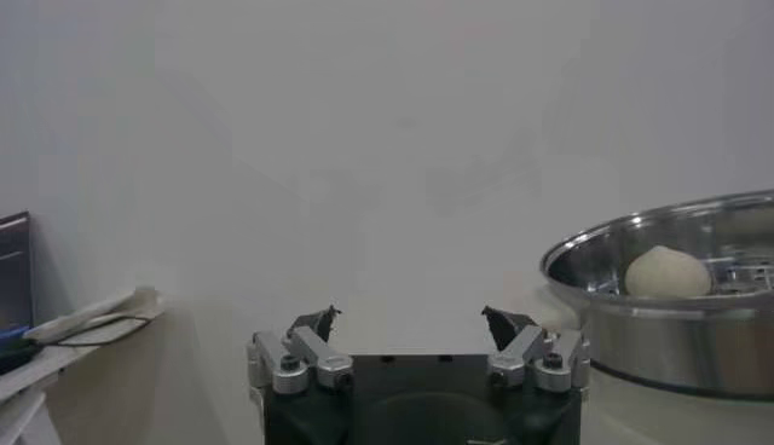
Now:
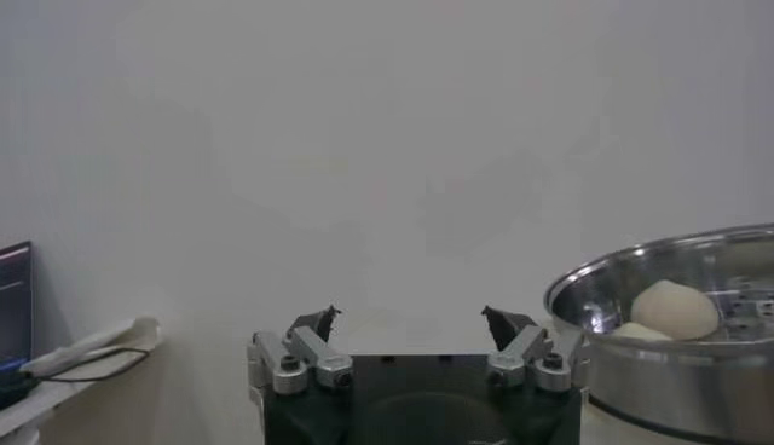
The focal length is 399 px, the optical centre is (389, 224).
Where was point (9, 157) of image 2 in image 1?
[2, 125]
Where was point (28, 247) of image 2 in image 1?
[26, 217]
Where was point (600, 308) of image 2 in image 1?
[596, 276]
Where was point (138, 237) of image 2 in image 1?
[136, 207]
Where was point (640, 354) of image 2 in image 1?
[633, 312]
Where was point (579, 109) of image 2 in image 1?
[581, 78]
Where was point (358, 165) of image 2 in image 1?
[357, 134]
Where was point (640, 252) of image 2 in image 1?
[637, 220]
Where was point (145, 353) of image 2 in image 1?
[147, 321]
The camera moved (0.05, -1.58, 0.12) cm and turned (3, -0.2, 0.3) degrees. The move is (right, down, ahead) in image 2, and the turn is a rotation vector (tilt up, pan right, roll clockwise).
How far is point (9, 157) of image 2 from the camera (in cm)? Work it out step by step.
Match in image 1: (2, 125)
Lens distortion: small
Corrected for the turn = (2, 125) rotated by (-3, 0.2, -0.3) degrees = (9, 149)
Disparity in y = 149 - 157 = -8 px, too small to triangulate
Depth by eye: about 75.0 cm
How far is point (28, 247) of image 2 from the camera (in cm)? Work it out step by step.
Match in image 1: (26, 217)
Lens distortion: small
Corrected for the turn = (26, 217) rotated by (-3, 0.2, -0.3) degrees = (28, 240)
Disparity in y = 240 - 247 = -7 px, too small to triangulate
Depth by eye: about 75.7 cm
